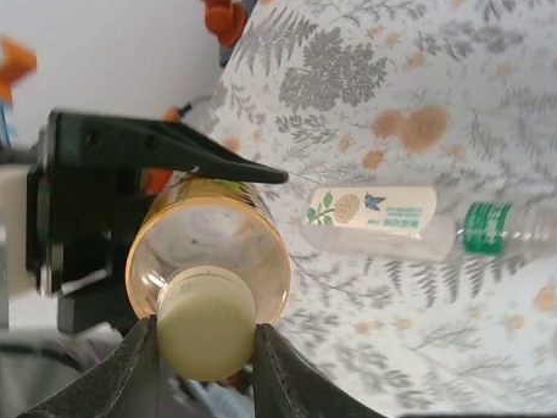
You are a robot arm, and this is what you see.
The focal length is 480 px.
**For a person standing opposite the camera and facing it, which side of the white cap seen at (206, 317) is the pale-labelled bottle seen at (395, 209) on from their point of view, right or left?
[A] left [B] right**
[A]

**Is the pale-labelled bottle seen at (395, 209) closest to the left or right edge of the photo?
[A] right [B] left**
[A]

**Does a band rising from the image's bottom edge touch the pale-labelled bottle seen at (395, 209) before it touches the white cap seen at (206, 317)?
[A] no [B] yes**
[A]

